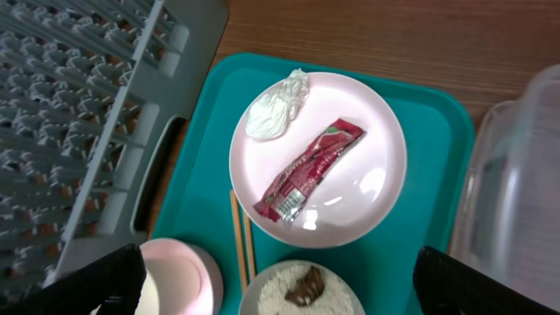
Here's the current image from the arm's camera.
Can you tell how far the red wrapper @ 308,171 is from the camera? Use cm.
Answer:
~29.6cm
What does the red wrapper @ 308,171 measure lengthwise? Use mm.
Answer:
~131mm
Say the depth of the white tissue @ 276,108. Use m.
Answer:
~0.300m
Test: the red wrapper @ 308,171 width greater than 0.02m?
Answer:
yep
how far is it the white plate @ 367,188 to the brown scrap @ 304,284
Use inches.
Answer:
~4.4in
